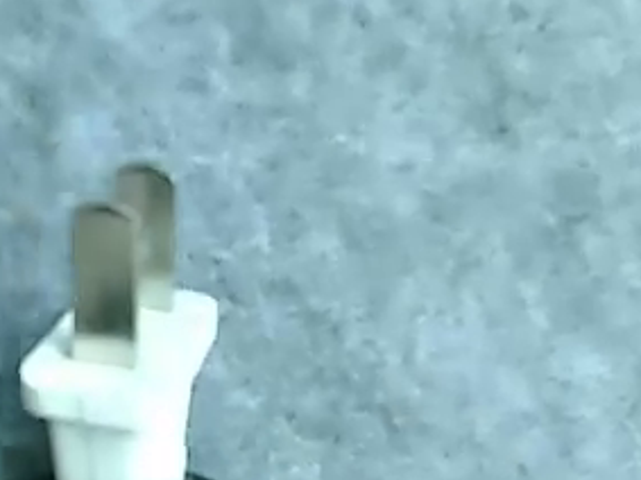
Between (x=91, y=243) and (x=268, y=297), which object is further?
(x=268, y=297)

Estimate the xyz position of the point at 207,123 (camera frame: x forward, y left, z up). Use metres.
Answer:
(0.101, 0.011, 0.012)

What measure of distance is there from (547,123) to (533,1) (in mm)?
12

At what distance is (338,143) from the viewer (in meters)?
0.105

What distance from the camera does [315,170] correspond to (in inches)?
4.13

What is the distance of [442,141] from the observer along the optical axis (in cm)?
10.7

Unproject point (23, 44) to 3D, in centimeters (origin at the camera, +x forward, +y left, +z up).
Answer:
(9.5, 2.8, 1.8)

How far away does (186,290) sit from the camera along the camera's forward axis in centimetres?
10.5

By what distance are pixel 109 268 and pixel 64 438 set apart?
2.0cm

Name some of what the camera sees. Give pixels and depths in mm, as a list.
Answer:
- white two-prong plug (118, 381): 91 mm

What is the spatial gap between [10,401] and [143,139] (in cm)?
3.1

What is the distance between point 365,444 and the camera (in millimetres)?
116

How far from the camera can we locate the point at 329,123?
10.4 centimetres

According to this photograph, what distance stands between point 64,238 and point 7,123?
0.042ft

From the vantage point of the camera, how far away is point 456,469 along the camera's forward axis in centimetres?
11.9

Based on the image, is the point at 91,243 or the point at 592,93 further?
the point at 592,93

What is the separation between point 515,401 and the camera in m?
0.118
